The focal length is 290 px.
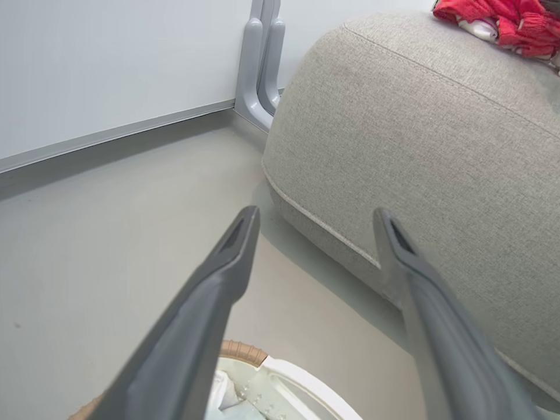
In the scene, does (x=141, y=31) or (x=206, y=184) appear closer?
(x=141, y=31)

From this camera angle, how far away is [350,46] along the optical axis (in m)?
0.273

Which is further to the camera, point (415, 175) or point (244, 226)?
point (415, 175)

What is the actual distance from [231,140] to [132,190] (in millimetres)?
230

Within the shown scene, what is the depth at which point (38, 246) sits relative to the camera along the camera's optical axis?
370 mm

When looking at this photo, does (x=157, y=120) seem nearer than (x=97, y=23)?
No

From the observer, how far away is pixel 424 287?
0.070 metres

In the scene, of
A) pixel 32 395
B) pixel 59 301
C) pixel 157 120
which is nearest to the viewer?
pixel 32 395

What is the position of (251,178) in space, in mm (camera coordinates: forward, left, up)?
(553, 53, 60)

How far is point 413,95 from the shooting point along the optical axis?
0.245 meters

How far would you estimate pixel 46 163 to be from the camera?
0.458 m

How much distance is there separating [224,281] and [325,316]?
0.353m

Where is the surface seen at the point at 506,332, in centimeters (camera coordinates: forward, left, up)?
(27.3, -23.7, -13.0)

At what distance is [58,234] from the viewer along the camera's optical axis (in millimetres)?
387

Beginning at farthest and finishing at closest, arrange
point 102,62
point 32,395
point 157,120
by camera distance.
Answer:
point 157,120
point 102,62
point 32,395

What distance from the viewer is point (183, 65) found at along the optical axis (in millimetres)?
457

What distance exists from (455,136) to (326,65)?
0.479ft

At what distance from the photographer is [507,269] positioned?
24.5 centimetres

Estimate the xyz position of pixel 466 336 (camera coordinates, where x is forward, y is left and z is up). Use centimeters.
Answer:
(5.7, -4.0, -2.7)

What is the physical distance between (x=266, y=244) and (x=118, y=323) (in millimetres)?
212

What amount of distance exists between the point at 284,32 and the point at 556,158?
1.728 feet

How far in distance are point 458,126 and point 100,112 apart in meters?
0.448

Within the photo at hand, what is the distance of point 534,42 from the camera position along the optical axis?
253 millimetres
